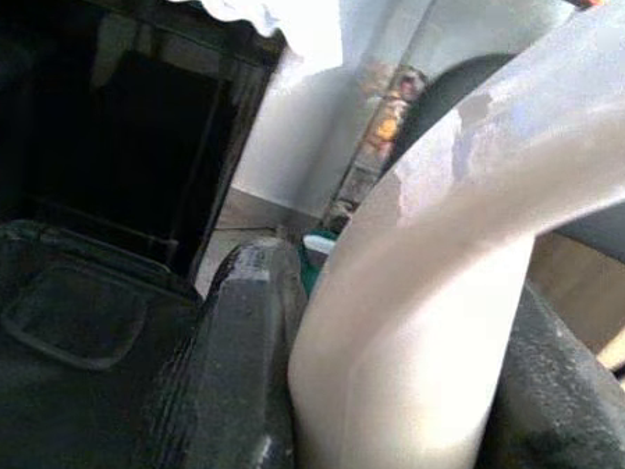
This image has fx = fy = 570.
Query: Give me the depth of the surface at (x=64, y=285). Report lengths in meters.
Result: 0.781 meters
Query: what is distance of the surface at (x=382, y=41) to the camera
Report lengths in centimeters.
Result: 113.6 centimeters
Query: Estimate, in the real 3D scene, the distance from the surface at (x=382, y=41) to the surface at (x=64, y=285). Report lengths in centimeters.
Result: 75.8 centimeters
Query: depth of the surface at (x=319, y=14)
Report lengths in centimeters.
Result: 60.5 centimeters
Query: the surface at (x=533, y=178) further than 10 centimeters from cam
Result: No
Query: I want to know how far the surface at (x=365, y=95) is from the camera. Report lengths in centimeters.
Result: 114.5 centimeters
